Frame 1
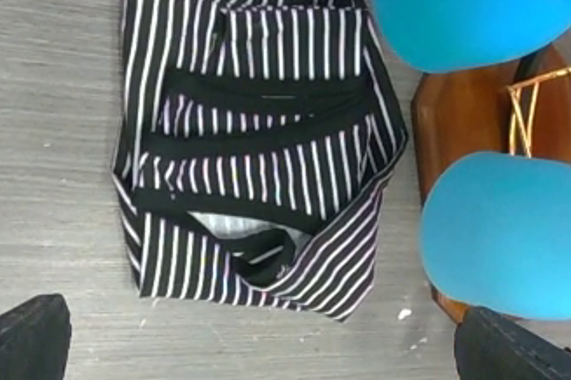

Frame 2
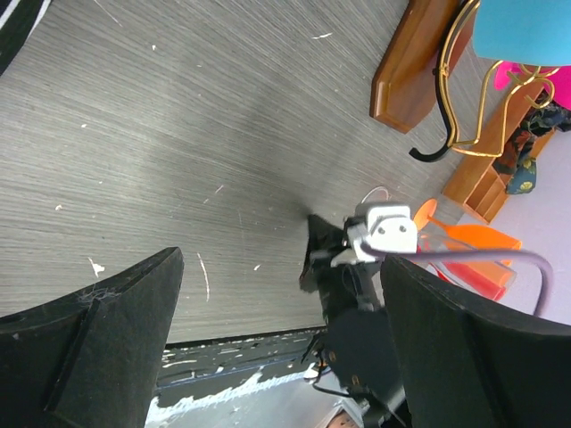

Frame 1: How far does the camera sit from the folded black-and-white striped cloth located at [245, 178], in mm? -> 424
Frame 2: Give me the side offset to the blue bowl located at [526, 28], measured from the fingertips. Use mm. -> right: 175
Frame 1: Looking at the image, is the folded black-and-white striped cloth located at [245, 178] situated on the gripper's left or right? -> left
